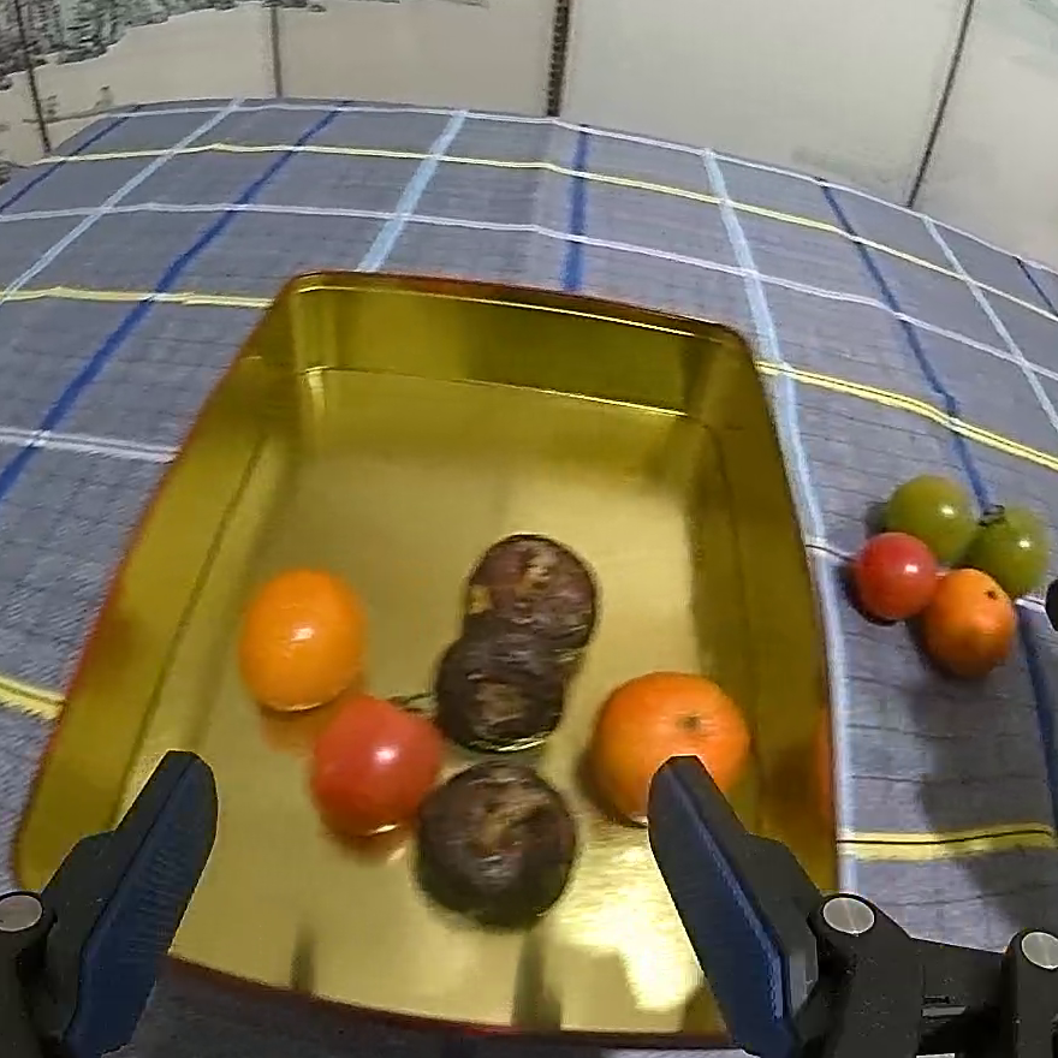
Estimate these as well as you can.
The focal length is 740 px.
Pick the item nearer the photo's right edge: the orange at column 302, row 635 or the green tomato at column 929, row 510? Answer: the green tomato
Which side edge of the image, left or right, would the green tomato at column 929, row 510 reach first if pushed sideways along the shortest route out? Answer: right
